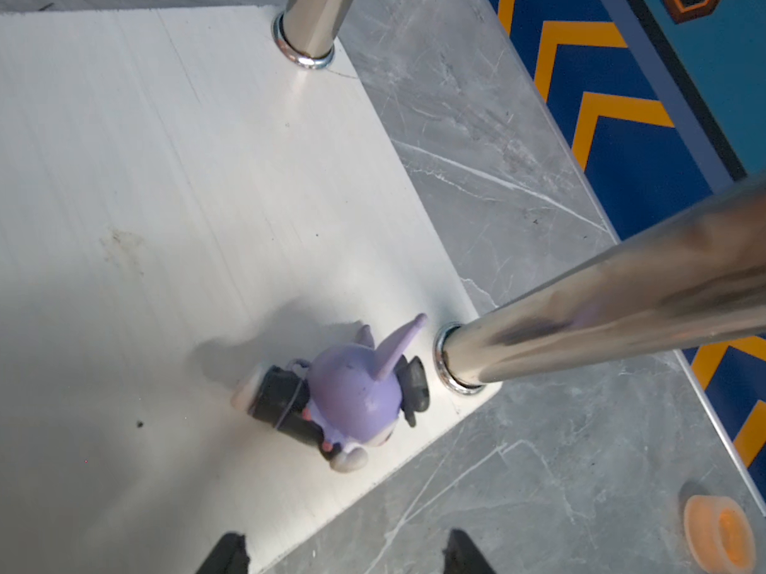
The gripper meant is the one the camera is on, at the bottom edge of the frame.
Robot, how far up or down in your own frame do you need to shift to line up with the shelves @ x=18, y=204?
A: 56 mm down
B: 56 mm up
B: 56 mm up
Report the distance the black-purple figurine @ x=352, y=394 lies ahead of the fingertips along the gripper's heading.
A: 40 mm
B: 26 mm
A: 40 mm
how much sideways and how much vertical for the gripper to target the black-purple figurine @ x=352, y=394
1 mm to the right / 11 mm up.
